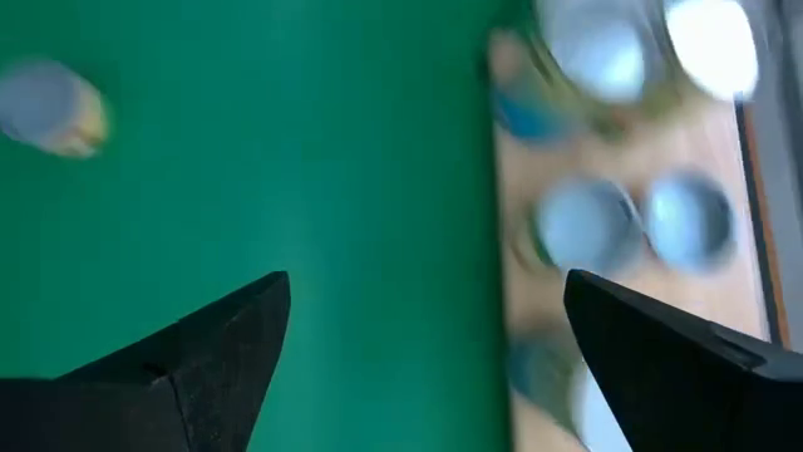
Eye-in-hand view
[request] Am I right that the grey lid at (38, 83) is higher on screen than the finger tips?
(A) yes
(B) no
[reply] A
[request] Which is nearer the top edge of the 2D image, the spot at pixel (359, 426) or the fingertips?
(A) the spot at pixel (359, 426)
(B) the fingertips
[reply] B
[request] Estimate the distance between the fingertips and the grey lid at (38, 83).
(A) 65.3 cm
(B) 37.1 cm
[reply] B
